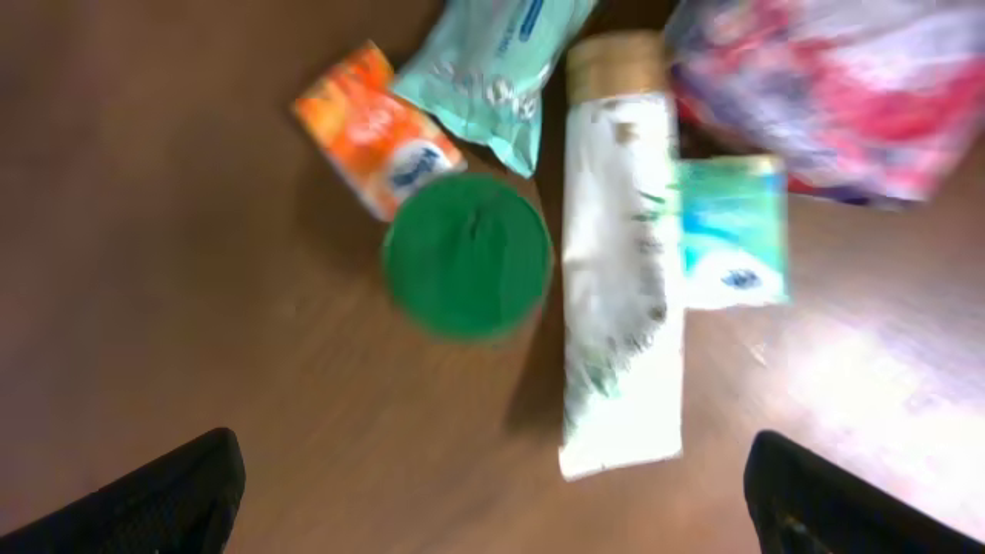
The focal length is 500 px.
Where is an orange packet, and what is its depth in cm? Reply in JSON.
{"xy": [373, 146], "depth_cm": 26.3}
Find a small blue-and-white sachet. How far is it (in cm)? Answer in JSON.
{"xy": [737, 231], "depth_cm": 25.5}
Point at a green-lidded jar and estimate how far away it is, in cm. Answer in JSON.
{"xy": [465, 254], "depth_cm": 20.2}
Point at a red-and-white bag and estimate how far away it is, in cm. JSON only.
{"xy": [831, 83], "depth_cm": 22.3}
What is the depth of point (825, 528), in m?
0.073
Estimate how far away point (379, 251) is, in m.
0.293
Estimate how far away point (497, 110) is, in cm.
25.0
